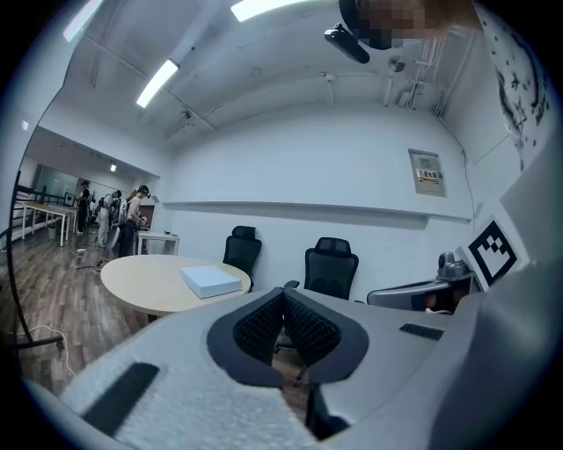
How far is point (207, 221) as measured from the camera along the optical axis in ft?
6.694

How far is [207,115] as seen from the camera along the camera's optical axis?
1.784 metres

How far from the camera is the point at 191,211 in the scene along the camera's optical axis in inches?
88.74

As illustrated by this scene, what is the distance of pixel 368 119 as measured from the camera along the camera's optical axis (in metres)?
1.240

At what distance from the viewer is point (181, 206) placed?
2410 mm

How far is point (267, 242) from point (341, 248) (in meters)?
0.844

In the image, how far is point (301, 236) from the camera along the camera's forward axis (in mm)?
1462

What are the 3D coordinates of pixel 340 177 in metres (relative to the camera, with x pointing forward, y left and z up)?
(1.285, -0.619, 0.475)

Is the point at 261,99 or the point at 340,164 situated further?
the point at 261,99

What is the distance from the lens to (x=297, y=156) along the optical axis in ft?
4.888

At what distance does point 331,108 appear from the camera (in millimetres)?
1433

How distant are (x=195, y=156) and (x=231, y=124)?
989mm

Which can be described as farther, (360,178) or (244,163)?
(244,163)

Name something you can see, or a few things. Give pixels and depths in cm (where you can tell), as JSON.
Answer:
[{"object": "pale blue folder", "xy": [211, 279], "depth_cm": 60.8}, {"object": "round beige table", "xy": [145, 279]}]

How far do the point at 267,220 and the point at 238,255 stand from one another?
56.8 cm

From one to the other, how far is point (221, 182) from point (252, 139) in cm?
80.5

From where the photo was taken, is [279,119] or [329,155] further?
[279,119]

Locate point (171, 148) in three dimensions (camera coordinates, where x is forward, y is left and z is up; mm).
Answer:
(2607, 2886, 1921)
